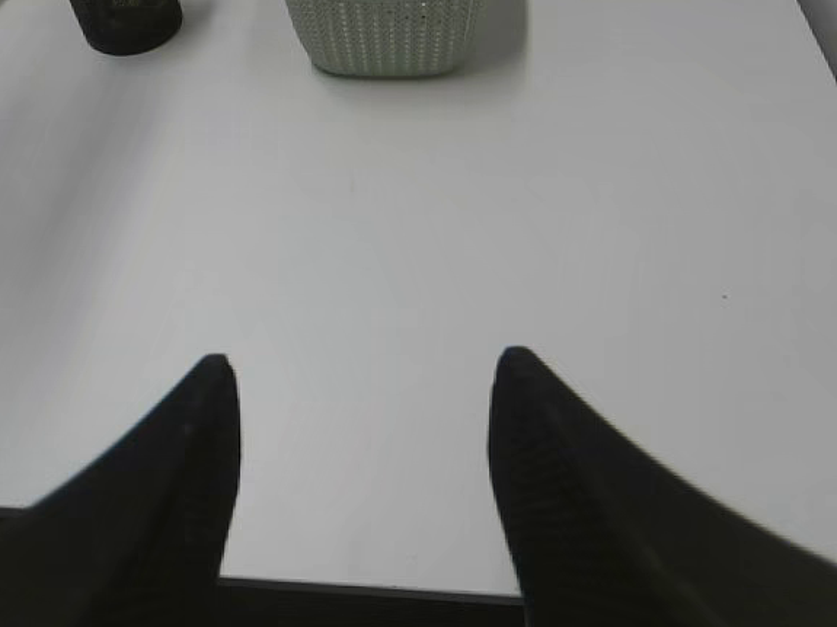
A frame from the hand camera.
Which way is the basket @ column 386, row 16, left or right of the gripper jaws? -> Right.
My camera shows the basket; should I move up or down in this frame to point straight at it? -> Up.
By how much should the gripper move forward to bring its tips level with the basket? Round it. Spell it out. -> Thirty-nine centimetres.
